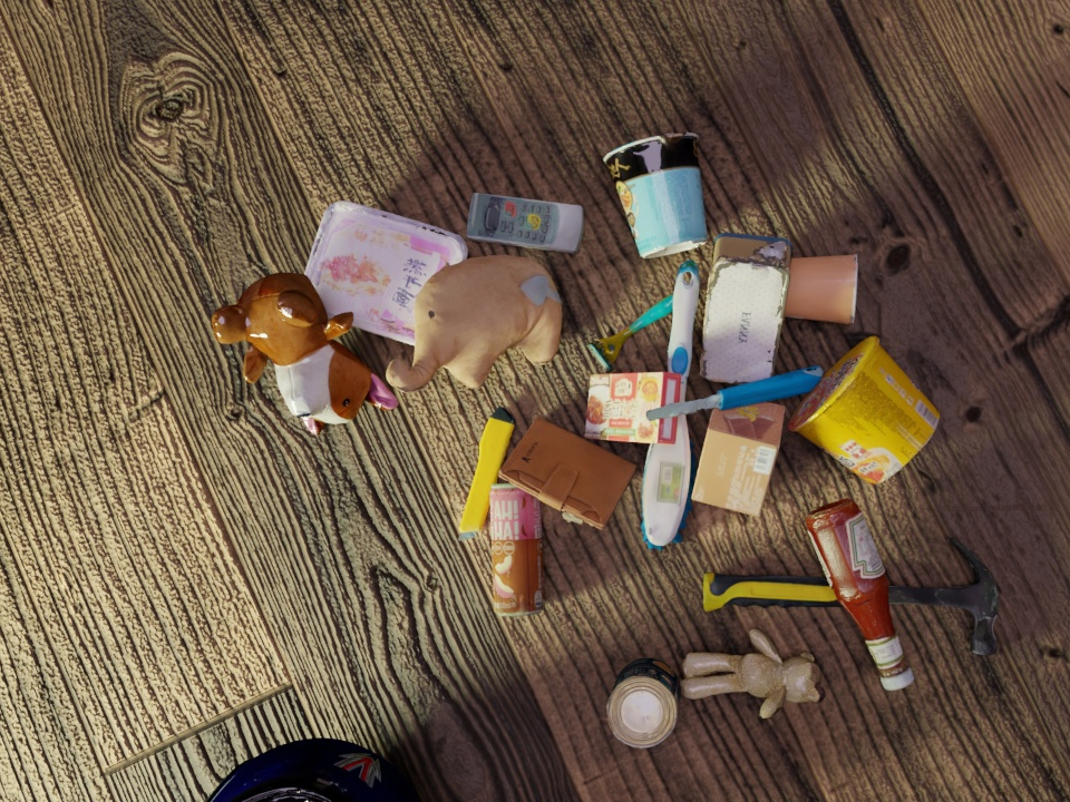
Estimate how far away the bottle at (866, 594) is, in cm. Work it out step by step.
Opposite edges: (827, 503), (900, 690)
Actual size across the line of sight ≈ 21.4 cm
Size in pixels = √((900 − 827)² + (690 − 503)²) = 201 px
Focal length ≈ 1020 px
Depth = focal length × actual size ÷ size in pixels = 1020 × 21.4 ÷ 201 = 108.6 cm
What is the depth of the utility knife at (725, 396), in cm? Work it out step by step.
Opposite edges: (648, 420), (822, 376)
Actual size across the line of sight ≈ 19.0 cm
Size in pixels = √((822 − 648)² + (420 − 376)²) = 179 px
Depth = focal length × actual size ÷ size in pixels = 1020 × 19.0 ÷ 179 = 108.3 cm
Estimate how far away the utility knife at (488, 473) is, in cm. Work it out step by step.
Opposite edges: (504, 408), (464, 540)
Actual size across the line of sight ≈ 15.9 cm
Size in pixels = √((504 − 464)² + (540 − 408)²) = 138 px
Depth = focal length × actual size ÷ size in pixels = 1020 × 15.9 ÷ 138 = 117.5 cm
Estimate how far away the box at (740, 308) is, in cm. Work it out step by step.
Opposite edges: (753, 235), (736, 383)
Actual size across the line of sight ≈ 16.1 cm
Size in pixels = √((753 − 736)² + (383 − 235)²) = 149 px
Depth = focal length × actual size ÷ size in pixels = 1020 × 16.1 ÷ 149 = 110.2 cm
